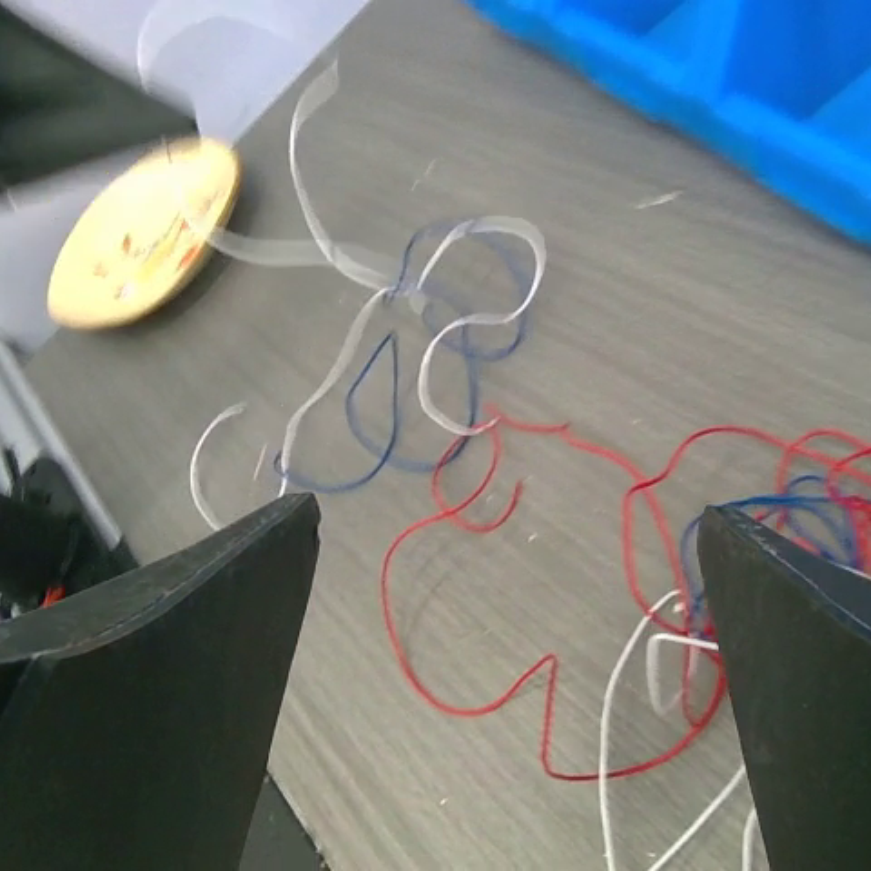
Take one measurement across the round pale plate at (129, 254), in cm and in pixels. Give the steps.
Actual span ≈ 20.1 cm
Edges: (60, 322), (232, 150)
Span in the image = √((232 − 60)² + (322 − 150)²) = 243 px
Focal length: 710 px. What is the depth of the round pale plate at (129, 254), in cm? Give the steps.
Distance from the camera = focal length × actual span ÷ span in the image = 710 × 20.1 ÷ 243 = 58.7 cm
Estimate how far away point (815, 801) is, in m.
0.093
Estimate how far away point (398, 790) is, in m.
0.322
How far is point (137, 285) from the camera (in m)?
0.586
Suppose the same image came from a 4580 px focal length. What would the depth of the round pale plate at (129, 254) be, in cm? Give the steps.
Distance from the camera = focal length × actual span ÷ span in the image = 4580 × 20.1 ÷ 243 = 378.8 cm
